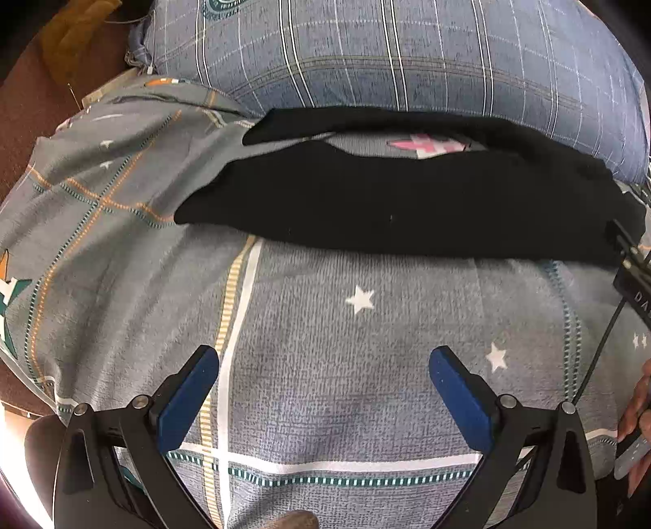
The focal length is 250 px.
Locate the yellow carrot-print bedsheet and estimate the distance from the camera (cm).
not in view

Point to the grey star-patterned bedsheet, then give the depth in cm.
(x=346, y=386), 11.8 cm

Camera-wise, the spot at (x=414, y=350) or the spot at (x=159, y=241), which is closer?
the spot at (x=414, y=350)

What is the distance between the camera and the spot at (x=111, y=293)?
16.9 cm

